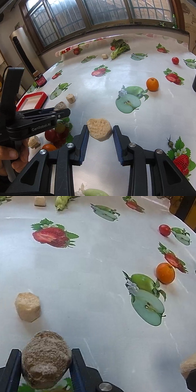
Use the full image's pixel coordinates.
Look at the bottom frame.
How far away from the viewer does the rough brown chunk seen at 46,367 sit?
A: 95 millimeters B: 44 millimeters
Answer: A
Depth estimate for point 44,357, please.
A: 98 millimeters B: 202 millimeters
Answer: A
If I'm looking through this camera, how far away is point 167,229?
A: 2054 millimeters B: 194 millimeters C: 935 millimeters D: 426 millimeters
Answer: D
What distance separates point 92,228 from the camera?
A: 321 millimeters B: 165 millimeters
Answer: A
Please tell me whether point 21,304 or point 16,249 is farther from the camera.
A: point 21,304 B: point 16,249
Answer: B
